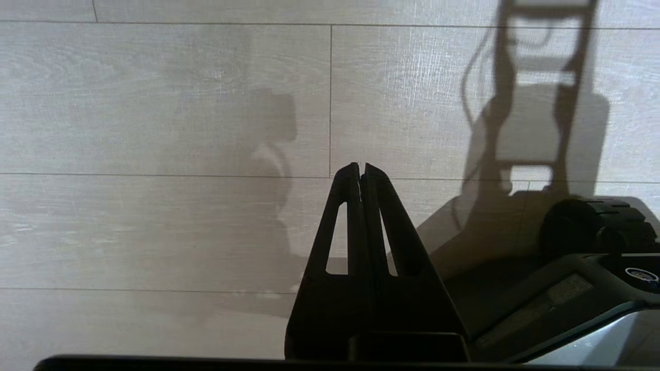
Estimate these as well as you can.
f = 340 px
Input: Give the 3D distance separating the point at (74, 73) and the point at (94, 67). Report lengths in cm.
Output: 2.9 centimetres
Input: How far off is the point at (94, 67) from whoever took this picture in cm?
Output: 43.1 centimetres
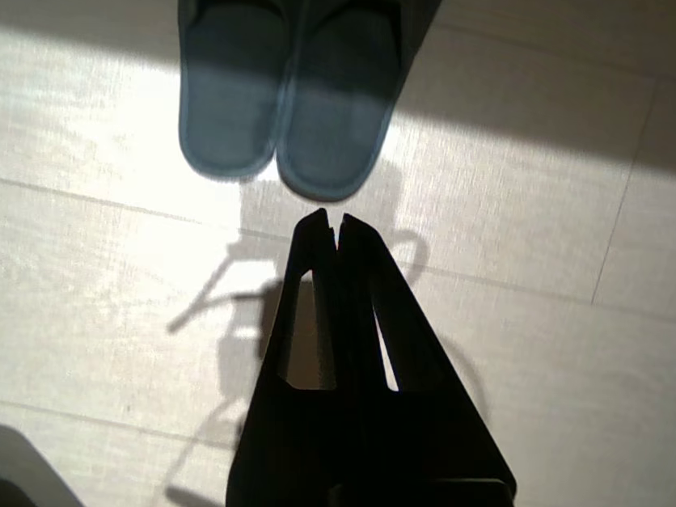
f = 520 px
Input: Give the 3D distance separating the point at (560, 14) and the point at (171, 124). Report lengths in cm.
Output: 32.7 centimetres
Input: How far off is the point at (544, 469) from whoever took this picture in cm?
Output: 49.6 centimetres
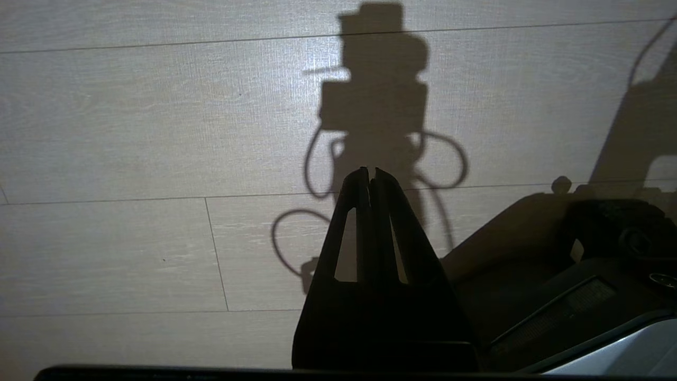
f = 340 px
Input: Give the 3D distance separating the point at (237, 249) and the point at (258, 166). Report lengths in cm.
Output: 13.5 centimetres
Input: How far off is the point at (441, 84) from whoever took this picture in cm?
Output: 42.1 centimetres
